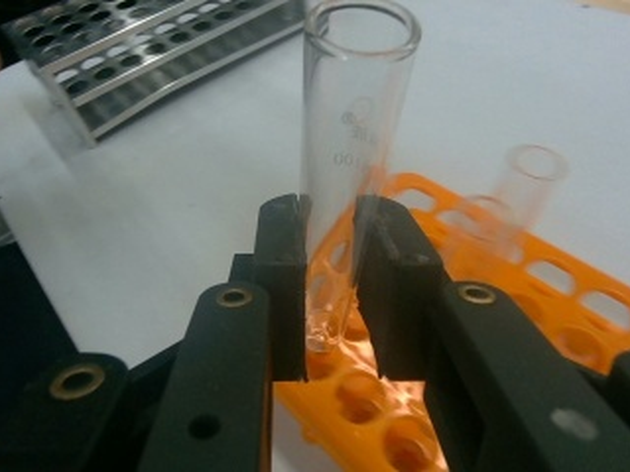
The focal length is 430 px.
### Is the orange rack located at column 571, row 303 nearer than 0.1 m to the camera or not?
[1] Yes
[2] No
[2] No

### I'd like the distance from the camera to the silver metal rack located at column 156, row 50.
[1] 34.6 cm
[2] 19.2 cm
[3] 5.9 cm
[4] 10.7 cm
[1] 34.6 cm

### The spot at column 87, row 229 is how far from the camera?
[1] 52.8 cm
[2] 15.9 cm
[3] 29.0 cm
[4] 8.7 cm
[3] 29.0 cm

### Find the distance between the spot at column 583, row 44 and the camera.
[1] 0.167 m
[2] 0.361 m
[2] 0.361 m

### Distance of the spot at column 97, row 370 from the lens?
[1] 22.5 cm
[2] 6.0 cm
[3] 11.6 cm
[2] 6.0 cm

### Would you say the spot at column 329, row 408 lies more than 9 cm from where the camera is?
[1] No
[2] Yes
[2] Yes

